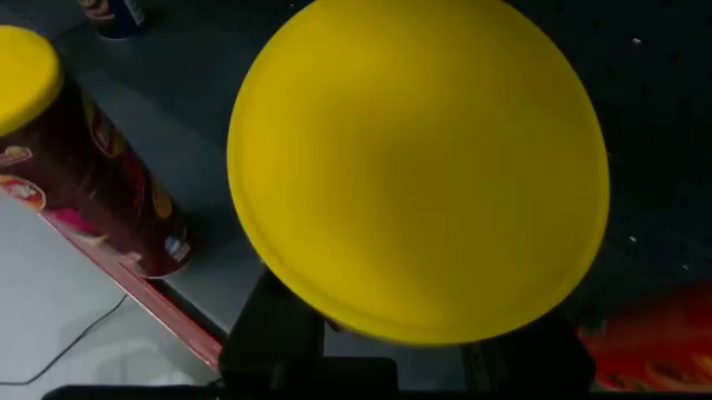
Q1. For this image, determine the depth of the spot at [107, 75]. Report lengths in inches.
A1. 17.8

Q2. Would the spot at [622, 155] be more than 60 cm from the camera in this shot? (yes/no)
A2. No

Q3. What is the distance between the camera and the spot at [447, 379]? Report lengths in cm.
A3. 29.9

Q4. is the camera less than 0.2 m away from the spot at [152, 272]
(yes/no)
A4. No

